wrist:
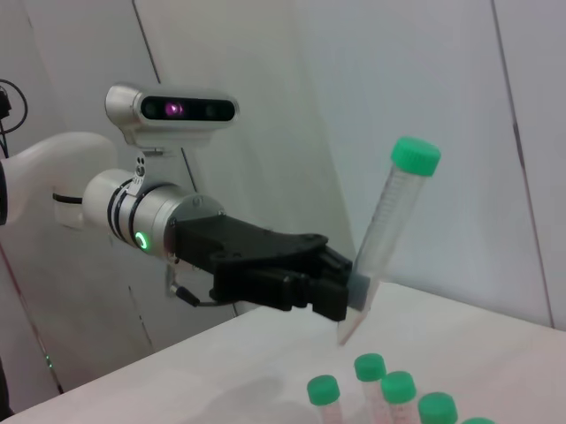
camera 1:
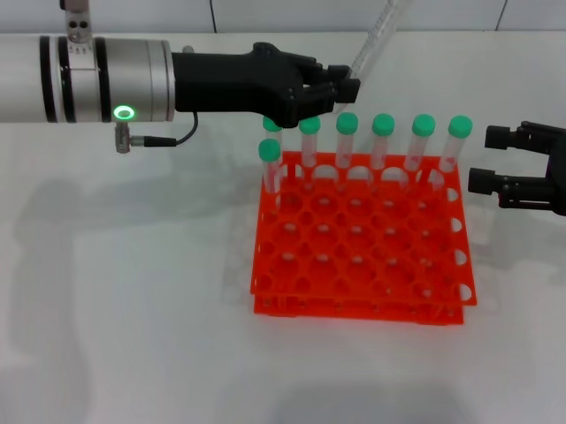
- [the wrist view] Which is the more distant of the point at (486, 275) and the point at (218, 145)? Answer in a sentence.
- Between the point at (486, 275) and the point at (218, 145), the one lying at greater depth is the point at (218, 145).
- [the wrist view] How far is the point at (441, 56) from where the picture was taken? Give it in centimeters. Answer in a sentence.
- In camera coordinates, the point at (441, 56) has a depth of 60.0 centimetres.
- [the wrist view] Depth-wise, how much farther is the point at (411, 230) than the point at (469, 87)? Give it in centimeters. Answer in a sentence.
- From the viewpoint, the point at (411, 230) is farther than the point at (469, 87) by approximately 17.1 centimetres.
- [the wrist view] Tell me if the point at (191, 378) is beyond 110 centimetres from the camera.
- No
